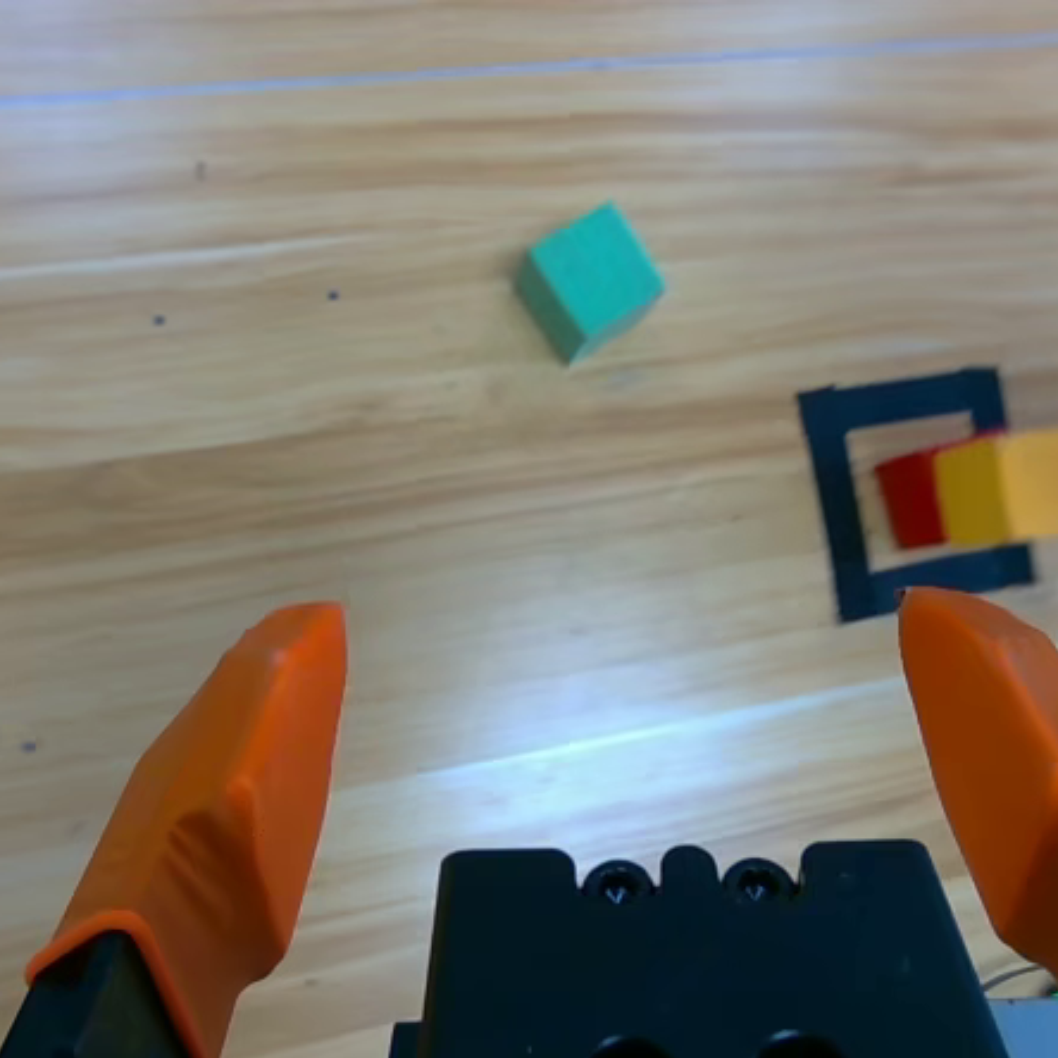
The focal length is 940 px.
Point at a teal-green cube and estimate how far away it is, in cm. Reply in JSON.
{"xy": [587, 279], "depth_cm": 35.4}
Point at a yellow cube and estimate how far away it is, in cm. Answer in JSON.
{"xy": [1011, 487], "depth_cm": 33.9}
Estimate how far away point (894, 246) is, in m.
0.425
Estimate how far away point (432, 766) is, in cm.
37.1
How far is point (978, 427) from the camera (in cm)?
42.7
